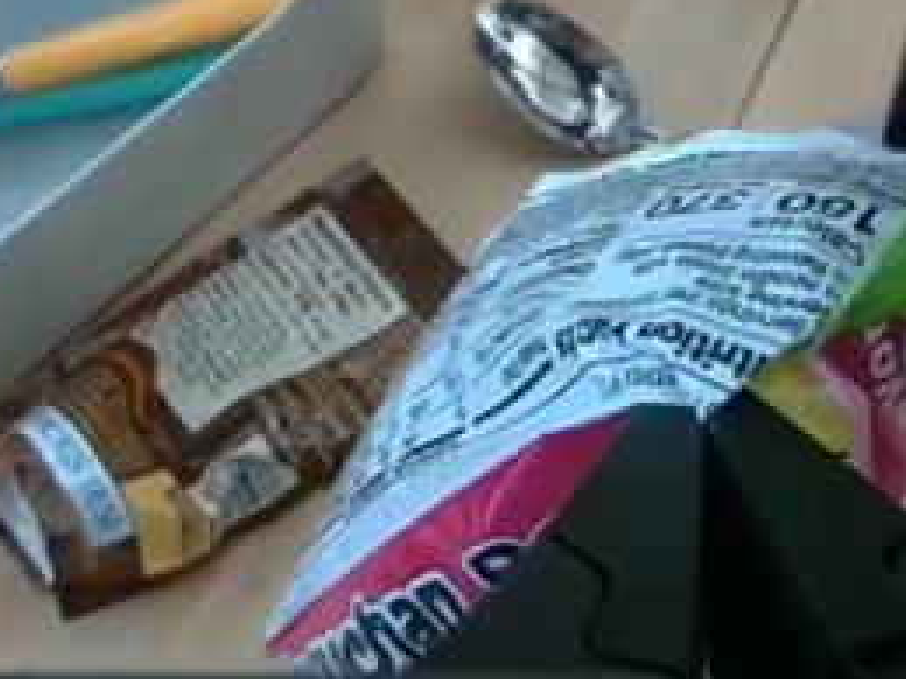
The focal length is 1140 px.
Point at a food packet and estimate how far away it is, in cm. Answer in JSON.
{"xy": [190, 414], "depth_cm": 25.9}
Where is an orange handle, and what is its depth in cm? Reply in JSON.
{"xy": [218, 12], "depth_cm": 29.0}
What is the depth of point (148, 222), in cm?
27.1
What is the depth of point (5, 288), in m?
0.242
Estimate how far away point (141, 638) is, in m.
0.252
